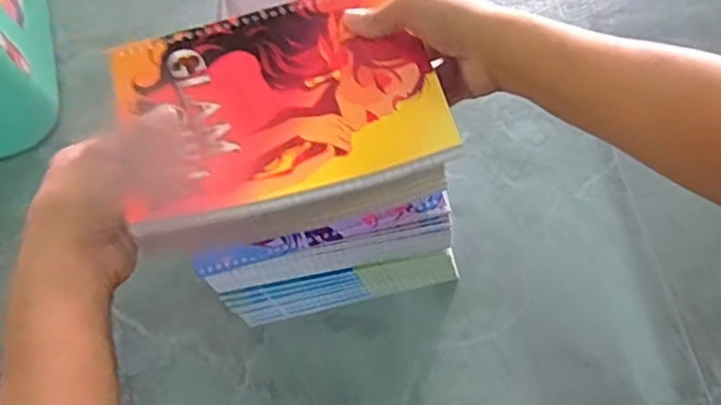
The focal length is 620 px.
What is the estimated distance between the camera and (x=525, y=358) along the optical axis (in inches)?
21.18

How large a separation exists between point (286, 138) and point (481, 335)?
268mm

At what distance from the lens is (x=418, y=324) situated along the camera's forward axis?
56.5 centimetres

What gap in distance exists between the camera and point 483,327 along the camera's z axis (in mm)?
555

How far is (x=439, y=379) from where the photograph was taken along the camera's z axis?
541 mm

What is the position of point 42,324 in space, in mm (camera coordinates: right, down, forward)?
(-154, 62, 335)

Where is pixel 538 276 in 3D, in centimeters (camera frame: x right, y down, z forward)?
(17.1, 7.1, 57.0)

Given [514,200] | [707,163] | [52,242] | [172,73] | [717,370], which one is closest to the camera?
[707,163]

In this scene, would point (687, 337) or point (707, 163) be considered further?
point (687, 337)

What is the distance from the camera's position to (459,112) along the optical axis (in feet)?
2.163

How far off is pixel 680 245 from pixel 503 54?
324 mm

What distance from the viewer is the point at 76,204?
0.364 m

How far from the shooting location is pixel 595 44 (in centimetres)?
31.8

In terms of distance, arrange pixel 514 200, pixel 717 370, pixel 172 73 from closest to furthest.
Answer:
pixel 172 73 → pixel 717 370 → pixel 514 200

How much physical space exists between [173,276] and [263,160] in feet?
0.830

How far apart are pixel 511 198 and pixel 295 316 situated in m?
0.241

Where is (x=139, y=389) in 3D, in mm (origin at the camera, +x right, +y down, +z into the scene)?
(-194, 170, 587)

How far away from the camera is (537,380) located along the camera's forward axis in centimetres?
52.8

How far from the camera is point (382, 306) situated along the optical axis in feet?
1.900

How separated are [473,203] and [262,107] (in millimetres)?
270

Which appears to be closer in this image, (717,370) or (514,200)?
(717,370)

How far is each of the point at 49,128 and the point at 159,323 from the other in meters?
0.262

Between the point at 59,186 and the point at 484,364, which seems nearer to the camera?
the point at 59,186
